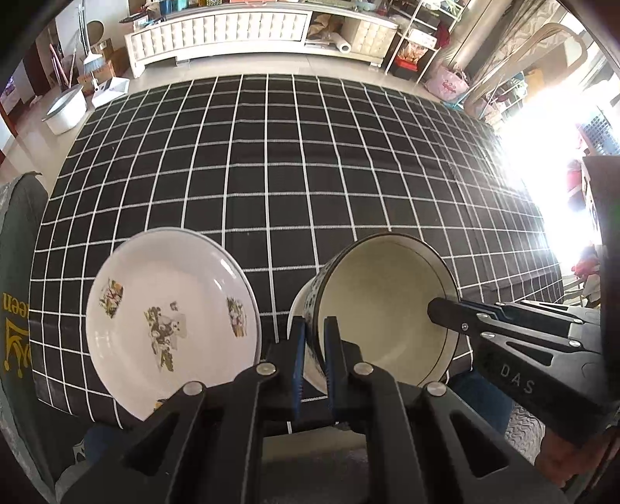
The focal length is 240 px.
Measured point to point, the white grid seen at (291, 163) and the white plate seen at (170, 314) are 219mm apart.
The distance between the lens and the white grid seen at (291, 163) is 277mm.
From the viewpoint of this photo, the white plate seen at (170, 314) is 185mm away.
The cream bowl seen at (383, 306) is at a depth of 171mm.
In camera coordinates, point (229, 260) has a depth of 198mm.
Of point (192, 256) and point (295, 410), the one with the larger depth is point (192, 256).
